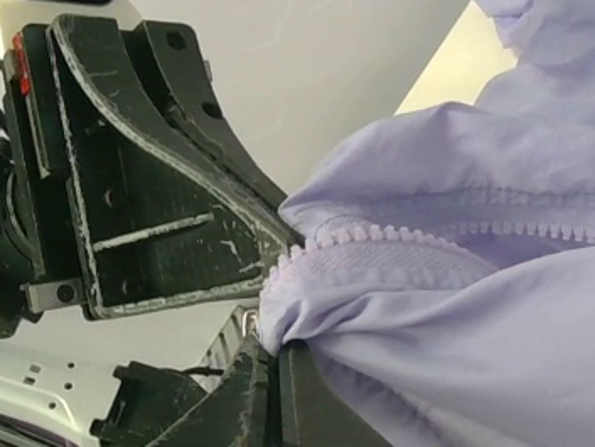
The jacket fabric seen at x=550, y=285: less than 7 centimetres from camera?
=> no
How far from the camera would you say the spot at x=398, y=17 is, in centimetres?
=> 79.6 centimetres.
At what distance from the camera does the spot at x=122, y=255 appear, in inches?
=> Approximately 8.3 inches.
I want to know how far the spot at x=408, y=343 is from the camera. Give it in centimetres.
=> The spot at x=408, y=343 sits about 14.4 centimetres away.
